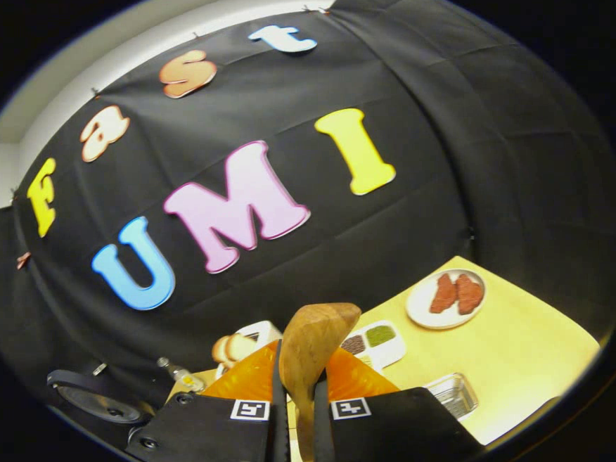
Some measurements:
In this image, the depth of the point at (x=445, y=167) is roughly 28.4 in.
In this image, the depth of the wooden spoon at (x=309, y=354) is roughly 3.3 in.
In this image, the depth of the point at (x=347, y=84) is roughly 25.2 in.
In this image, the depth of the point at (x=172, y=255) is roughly 23.4 in.
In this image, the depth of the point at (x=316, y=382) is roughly 3.2 in.
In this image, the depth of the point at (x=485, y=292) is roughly 14.1 in.
